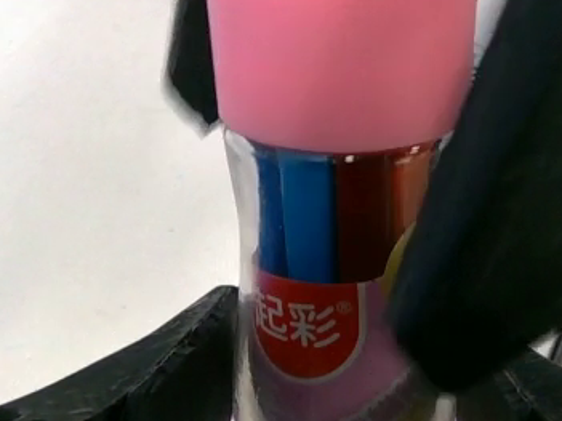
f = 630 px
farther object (the spot at pixel (77, 186) | the spot at pixel (322, 250)) - the spot at pixel (77, 186)
farther from viewpoint the spot at pixel (20, 236) vs the spot at pixel (505, 68) - the spot at pixel (20, 236)
the spot at pixel (405, 295) depth (from camera) - 6.0 centimetres
